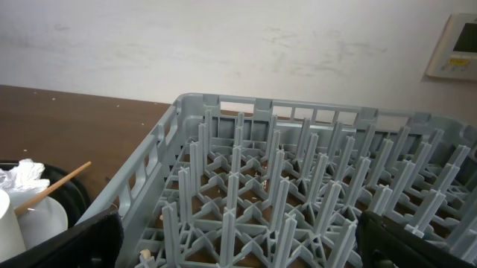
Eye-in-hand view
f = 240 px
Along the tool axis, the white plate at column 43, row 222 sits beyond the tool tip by 13.9 cm.
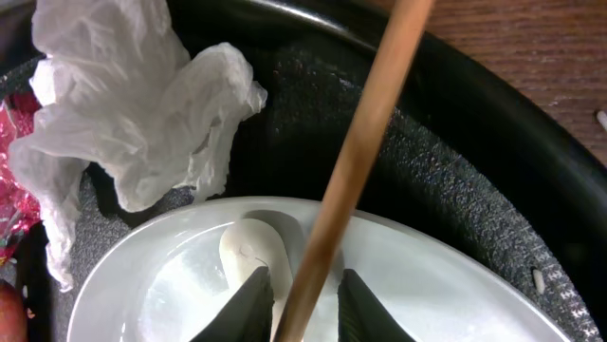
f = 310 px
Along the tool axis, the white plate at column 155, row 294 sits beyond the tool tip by 1.9 cm.
